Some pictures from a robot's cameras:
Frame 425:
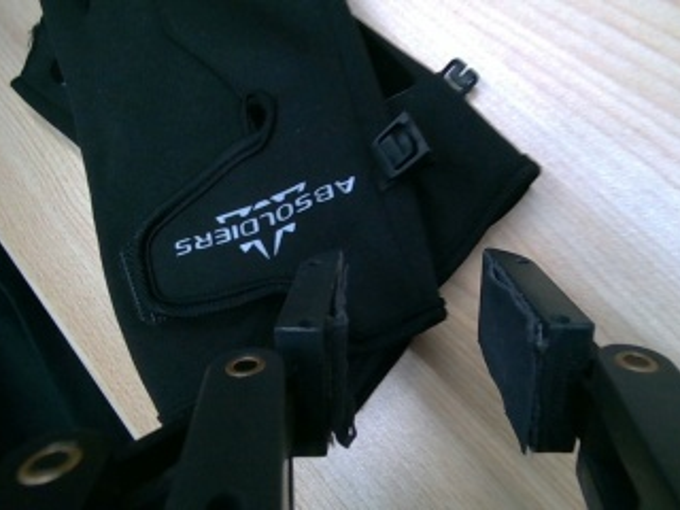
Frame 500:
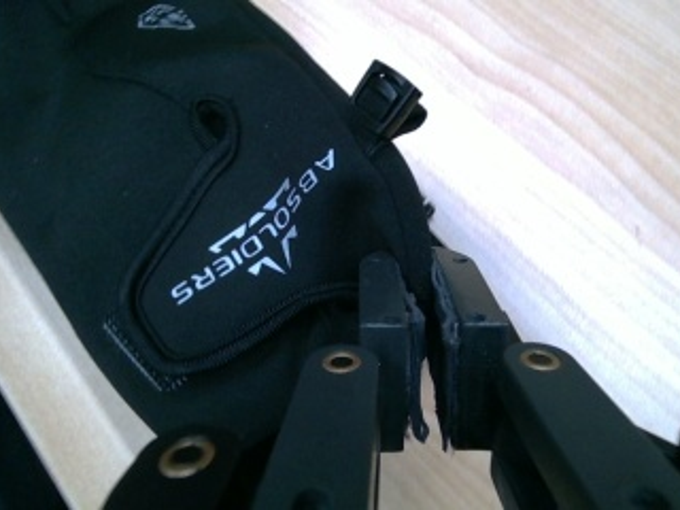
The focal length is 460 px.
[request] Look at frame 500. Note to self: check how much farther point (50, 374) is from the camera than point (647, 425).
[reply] ~2.4 centimeters.
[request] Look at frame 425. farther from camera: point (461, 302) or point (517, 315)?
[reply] Point (461, 302).
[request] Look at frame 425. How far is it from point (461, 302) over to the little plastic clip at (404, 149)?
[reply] ~4.9 centimeters.
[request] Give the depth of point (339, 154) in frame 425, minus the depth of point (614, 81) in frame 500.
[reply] -7.2 centimeters.
